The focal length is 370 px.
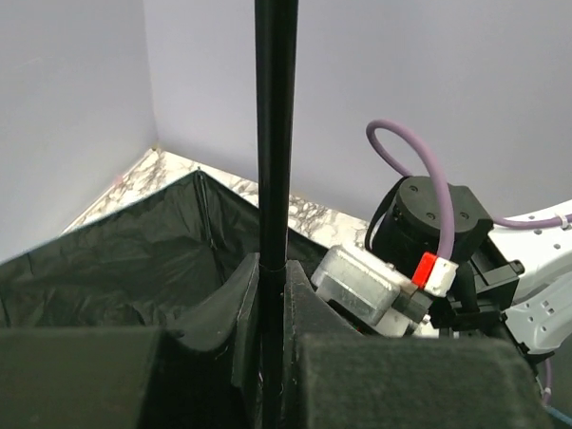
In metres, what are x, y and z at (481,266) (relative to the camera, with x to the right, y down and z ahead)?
(0.169, 0.045, 0.318)

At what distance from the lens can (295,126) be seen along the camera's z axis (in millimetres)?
784

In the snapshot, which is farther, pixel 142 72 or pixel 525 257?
pixel 142 72

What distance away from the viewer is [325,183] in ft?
2.805

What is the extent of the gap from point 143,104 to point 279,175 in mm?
826

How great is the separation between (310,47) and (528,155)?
0.440 meters

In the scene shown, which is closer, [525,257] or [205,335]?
[205,335]

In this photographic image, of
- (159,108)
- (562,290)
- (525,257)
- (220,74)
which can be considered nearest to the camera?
(525,257)

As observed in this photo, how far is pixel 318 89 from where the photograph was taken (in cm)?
71.7

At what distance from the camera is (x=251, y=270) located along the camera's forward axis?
123mm

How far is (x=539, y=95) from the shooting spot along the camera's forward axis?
597 mm

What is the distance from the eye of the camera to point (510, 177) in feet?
2.318

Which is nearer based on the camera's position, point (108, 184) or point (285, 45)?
point (285, 45)

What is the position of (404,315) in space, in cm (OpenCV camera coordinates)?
(6.1, 5.2, 19.1)

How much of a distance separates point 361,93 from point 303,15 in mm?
169

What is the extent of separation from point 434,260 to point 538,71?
0.553 m

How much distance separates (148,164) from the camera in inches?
33.89

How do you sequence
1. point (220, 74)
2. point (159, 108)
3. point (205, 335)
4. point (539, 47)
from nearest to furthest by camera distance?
point (205, 335)
point (539, 47)
point (220, 74)
point (159, 108)

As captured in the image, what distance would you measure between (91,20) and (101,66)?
0.254ft

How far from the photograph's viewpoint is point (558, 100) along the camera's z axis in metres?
0.593

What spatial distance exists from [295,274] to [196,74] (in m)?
0.755

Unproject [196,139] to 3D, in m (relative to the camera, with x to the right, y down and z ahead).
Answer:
(-0.214, -0.180, 0.892)

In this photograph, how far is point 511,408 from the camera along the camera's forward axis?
3.0 centimetres
